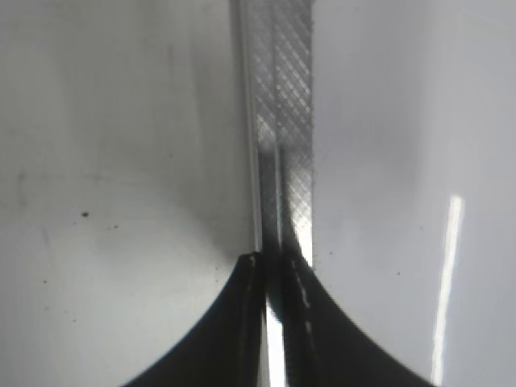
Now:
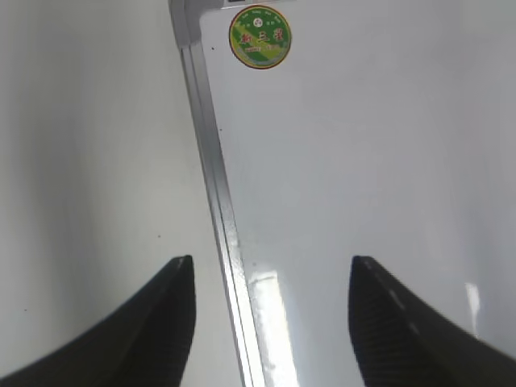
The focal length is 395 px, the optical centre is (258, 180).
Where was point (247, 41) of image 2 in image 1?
out of view
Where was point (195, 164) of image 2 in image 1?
out of view
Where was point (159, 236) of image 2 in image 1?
[88, 201]
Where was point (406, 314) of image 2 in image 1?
on the gripper
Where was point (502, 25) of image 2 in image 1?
out of view
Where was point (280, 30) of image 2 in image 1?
out of view
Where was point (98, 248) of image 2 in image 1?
out of view
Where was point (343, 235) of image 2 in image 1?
out of view
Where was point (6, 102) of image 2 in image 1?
out of view
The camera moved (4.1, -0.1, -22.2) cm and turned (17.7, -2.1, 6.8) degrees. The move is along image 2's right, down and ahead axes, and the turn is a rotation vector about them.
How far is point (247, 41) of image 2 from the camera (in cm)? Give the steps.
Same point in image 1: out of view, so can't triangulate
Depth: about 33.5 cm
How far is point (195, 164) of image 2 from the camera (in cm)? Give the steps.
Same point in image 1: out of view, so can't triangulate
Depth: about 33.1 cm
